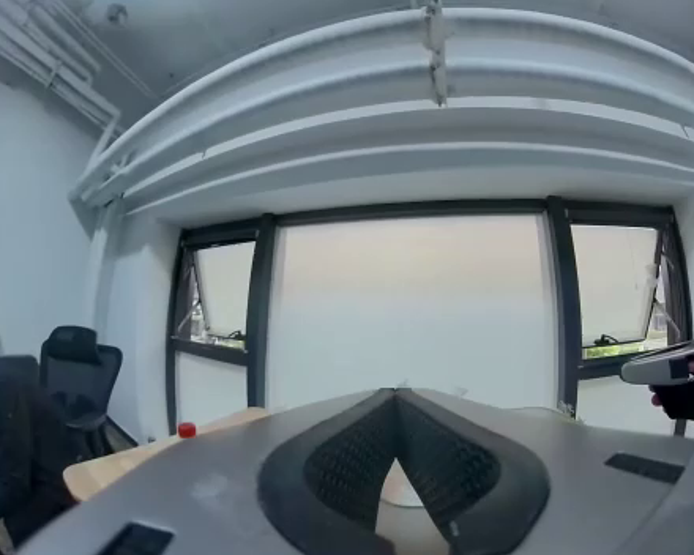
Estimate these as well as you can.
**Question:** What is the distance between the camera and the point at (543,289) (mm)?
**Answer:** 934 mm

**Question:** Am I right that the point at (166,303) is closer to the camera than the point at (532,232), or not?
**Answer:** No

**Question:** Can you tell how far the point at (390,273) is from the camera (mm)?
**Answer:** 1216 mm

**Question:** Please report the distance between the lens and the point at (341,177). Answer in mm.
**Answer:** 1036 mm

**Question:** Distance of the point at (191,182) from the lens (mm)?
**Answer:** 1451 mm

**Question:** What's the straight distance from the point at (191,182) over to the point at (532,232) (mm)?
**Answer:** 2103 mm

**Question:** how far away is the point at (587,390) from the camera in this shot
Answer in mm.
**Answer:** 741 mm

